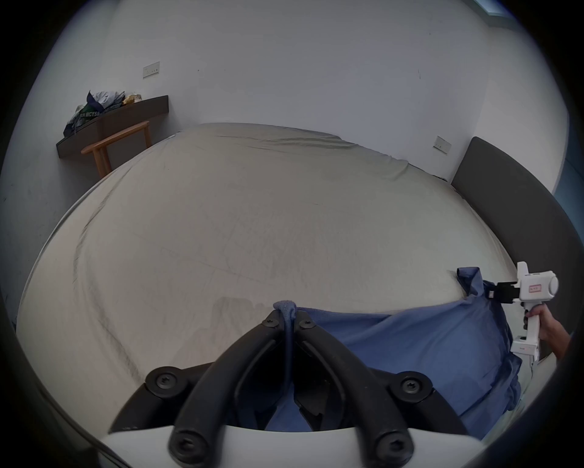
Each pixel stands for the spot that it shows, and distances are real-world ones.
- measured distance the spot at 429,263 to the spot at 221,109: 1282 millimeters
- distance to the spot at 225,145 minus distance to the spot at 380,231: 248 millimeters
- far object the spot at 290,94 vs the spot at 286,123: the spot at 286,123
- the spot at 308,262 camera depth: 267 millimeters
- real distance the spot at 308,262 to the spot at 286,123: 1001 millimeters
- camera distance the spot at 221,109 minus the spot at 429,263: 558 millimeters
